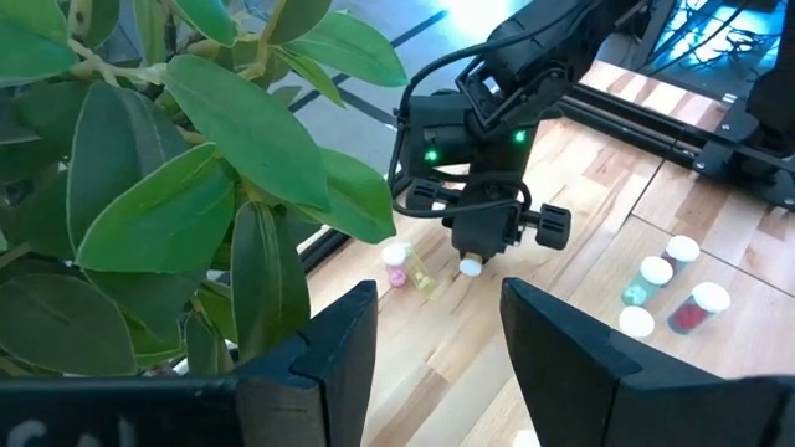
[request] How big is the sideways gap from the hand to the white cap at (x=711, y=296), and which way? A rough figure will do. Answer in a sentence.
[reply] Measured left/right from the fingertips, the white cap at (x=711, y=296) sits 266 mm right.
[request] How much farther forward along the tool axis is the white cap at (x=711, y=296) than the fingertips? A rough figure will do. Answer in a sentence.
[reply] Along the gripper's pointing direction, the white cap at (x=711, y=296) lies ahead of the fingertips by 219 mm.
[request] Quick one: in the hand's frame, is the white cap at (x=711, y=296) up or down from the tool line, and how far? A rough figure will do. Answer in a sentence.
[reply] The gripper's vertical error to the white cap at (x=711, y=296), expressed in its own frame, is 124 mm down.
